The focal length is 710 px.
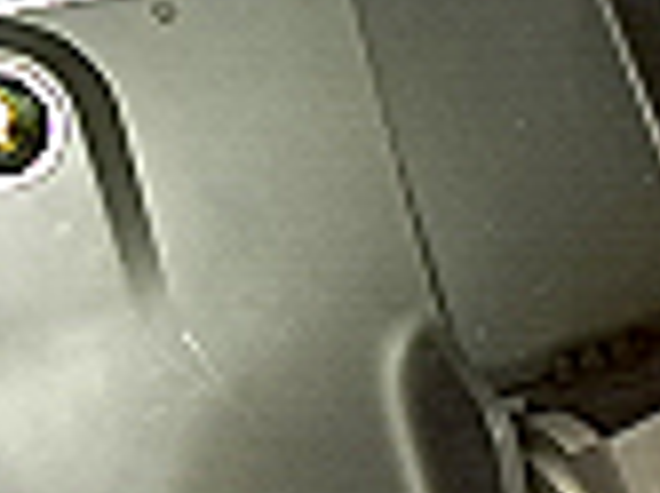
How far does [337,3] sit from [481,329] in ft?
0.617

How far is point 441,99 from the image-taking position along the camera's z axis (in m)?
0.424

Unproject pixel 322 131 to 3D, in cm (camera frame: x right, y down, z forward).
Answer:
(-0.3, -5.6, 35.8)

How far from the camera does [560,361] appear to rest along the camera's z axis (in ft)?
1.285

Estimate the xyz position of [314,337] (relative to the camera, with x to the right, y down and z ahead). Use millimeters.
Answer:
(-7, 43, 335)

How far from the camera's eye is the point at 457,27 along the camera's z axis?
44.0 centimetres

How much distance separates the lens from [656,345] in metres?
0.402

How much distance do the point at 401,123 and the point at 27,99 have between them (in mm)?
195

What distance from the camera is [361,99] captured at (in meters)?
0.367

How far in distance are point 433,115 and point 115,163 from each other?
0.186 metres

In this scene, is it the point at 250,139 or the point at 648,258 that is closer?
the point at 250,139

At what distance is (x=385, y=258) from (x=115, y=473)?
0.514ft

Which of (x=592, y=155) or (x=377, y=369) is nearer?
(x=377, y=369)

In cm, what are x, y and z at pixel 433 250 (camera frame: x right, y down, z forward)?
(5.8, 0.2, 39.7)

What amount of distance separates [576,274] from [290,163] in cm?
18.2

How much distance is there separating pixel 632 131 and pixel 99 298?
1.079ft

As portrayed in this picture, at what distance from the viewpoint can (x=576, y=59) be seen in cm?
44.8

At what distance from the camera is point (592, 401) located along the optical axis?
0.343 metres

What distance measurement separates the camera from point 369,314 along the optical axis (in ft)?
1.127

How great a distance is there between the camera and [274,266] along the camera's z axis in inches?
13.31
